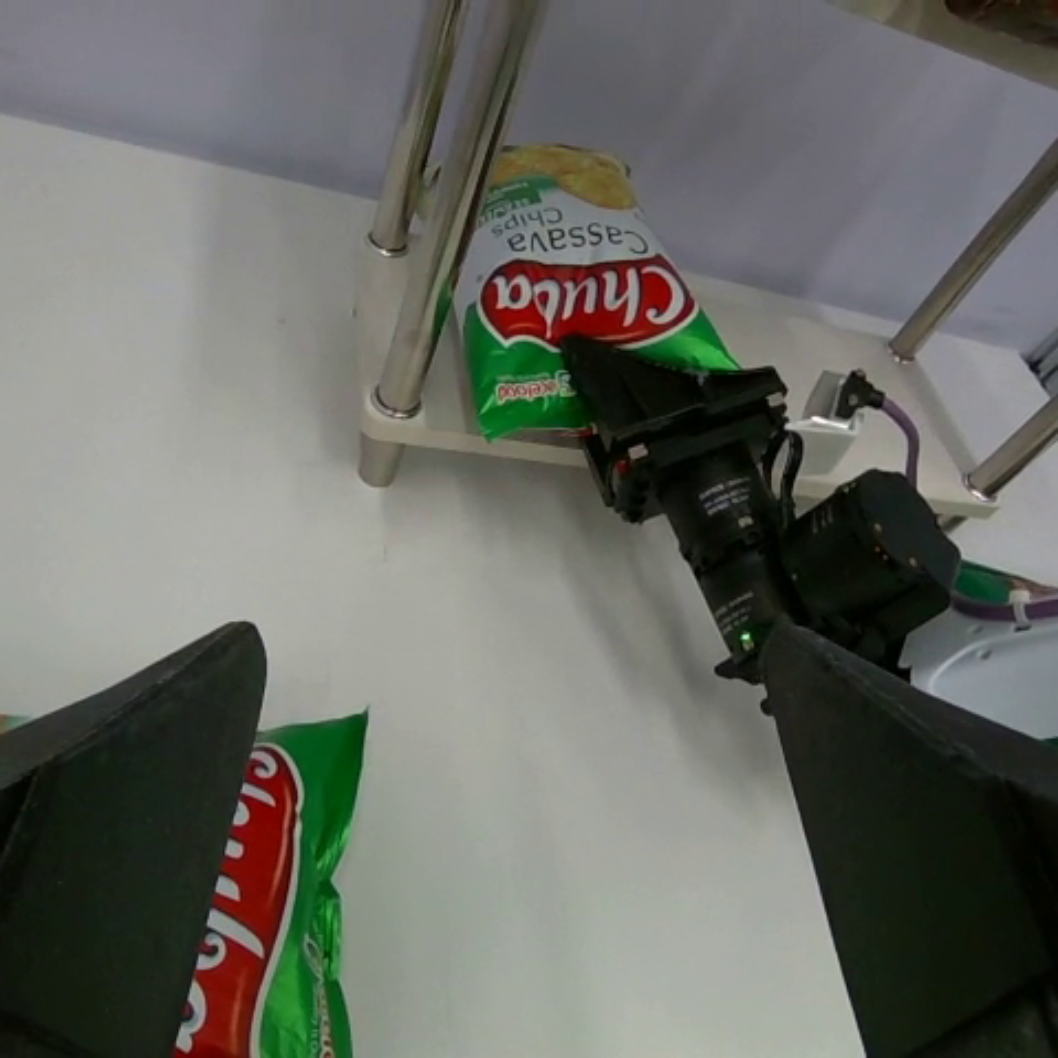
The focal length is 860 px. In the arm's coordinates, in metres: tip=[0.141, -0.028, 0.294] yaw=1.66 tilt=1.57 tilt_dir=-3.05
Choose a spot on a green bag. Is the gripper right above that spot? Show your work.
Green bag: pixel (267, 997)
Going straight down, the gripper lands at: (325, 970)
Gap right in the picture ≈ -0.019 m
Gap up in the picture ≈ -0.013 m
Picture right, in the arm's axes = (cos(yaw), sin(yaw)) = (cos(1.66), sin(1.66)) = (-0.089, 0.996)
Picture up, in the arm's axes = (-sin(yaw), cos(yaw)) = (-0.996, -0.089)
Move = gap right × picture right + gap up × picture up = -0.019 × (-0.089, 0.996) + (-0.013) × (-0.996, -0.089) = (0.015, -0.018) m
Goal = tip + move = (0.141, -0.028) + (0.015, -0.018) = (0.156, -0.046) m
Length of the move = √(0.015² + (-0.018)²) = 0.023 m
Lined up (within 0.02 m)? 0.023 ≥ 0.02, so no
